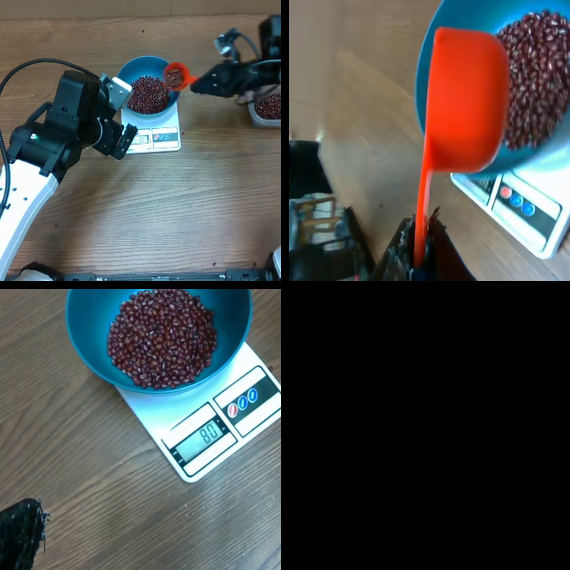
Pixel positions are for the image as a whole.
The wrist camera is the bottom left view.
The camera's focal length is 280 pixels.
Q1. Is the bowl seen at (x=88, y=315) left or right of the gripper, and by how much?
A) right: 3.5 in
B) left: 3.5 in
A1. B

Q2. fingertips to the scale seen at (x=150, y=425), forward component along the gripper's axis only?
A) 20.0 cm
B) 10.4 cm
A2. A

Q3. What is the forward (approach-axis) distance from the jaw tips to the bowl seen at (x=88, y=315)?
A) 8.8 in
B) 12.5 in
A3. A

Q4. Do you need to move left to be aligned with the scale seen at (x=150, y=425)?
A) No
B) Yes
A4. B

